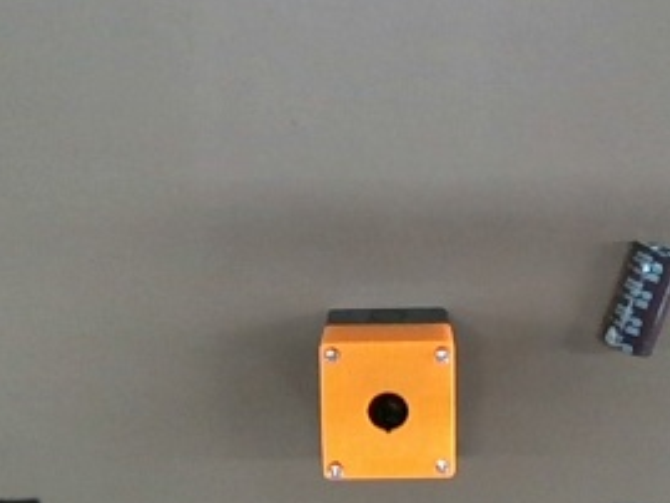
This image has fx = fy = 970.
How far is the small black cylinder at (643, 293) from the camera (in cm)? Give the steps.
Actual size ≈ 6.4 cm
Endpoints: (624, 351), (660, 245)
Size in the image = sqrt((660 - 624)^2 + (351 - 245)^2) = 112 px
Depth = focal length * actual size / size in the image = 970 * 6.4 / 112 = 55.4 cm
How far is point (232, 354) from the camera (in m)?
0.570
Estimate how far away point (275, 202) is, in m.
0.555
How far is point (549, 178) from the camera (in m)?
0.554
